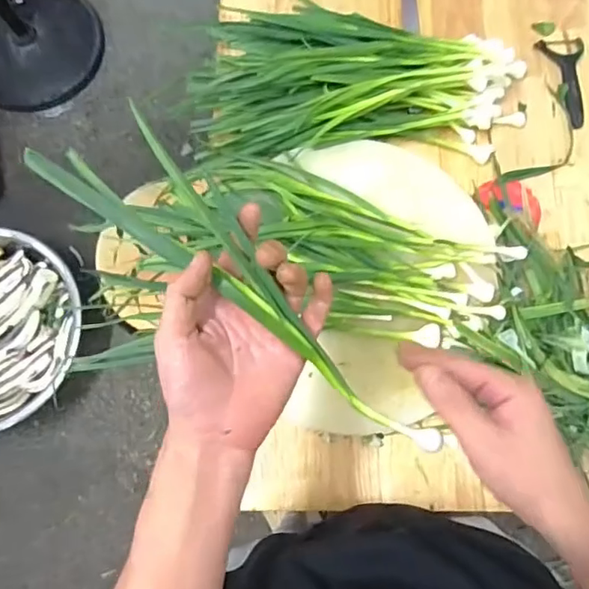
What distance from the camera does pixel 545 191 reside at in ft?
2.441

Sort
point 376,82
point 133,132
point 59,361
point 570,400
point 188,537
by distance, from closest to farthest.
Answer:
point 188,537, point 570,400, point 376,82, point 59,361, point 133,132

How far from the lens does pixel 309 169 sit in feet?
2.360

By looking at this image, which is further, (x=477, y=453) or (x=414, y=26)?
(x=414, y=26)

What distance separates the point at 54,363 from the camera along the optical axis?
4.469 ft

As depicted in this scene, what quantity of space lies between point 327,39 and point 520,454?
55.7 cm

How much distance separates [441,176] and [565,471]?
44.8cm

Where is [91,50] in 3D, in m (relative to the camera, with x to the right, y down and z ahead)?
(-0.606, -0.730, 1.653)

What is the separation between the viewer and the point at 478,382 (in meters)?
0.376

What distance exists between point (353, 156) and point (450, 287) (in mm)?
218

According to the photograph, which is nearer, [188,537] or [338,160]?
[188,537]

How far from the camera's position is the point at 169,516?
0.357 m

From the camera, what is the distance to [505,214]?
2.331 feet

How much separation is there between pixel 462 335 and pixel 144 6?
1.626 m

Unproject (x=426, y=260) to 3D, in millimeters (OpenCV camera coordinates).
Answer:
(161, -41, 671)

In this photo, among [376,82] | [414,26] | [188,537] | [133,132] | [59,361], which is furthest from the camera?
[133,132]

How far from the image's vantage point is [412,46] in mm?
688

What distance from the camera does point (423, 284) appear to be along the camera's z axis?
655 mm

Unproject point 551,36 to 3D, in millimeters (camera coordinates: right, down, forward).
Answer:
(378, -380, 788)

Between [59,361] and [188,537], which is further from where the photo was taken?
[59,361]

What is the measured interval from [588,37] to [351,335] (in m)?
0.575

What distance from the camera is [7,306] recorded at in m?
1.376

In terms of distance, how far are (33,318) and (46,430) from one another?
0.295 m
